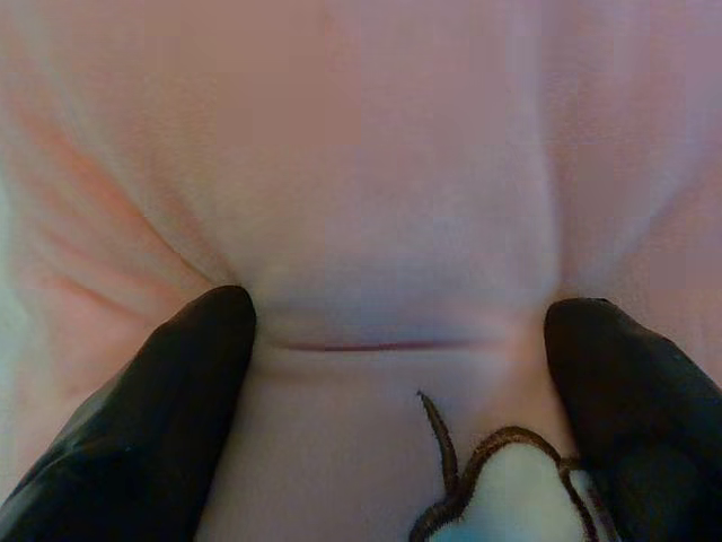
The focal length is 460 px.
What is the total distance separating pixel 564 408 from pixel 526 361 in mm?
10

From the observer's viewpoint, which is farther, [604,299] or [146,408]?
[604,299]

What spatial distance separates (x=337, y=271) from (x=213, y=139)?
32 millimetres

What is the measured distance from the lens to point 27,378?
0.358ft

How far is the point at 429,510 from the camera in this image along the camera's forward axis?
0.074 meters

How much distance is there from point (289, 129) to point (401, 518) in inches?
2.60

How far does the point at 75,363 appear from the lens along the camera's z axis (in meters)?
0.106

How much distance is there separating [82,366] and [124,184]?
4.5 cm

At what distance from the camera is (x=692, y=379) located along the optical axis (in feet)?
0.213

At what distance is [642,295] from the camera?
0.092 metres

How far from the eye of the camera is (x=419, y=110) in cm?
7.4

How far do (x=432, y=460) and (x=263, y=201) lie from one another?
0.054m

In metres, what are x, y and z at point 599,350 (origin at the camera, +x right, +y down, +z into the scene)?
(0.039, 0.013, 0.075)

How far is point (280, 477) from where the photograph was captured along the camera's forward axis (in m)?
0.078

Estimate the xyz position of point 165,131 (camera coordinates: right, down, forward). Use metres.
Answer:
(-0.035, -0.025, 0.082)

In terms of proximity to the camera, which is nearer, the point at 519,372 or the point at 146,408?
the point at 146,408

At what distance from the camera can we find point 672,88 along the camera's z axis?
0.079 metres

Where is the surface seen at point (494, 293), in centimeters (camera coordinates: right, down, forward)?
(2.4, 0.4, 8.5)

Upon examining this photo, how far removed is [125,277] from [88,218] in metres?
0.014

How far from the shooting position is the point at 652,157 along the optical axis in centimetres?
8.3
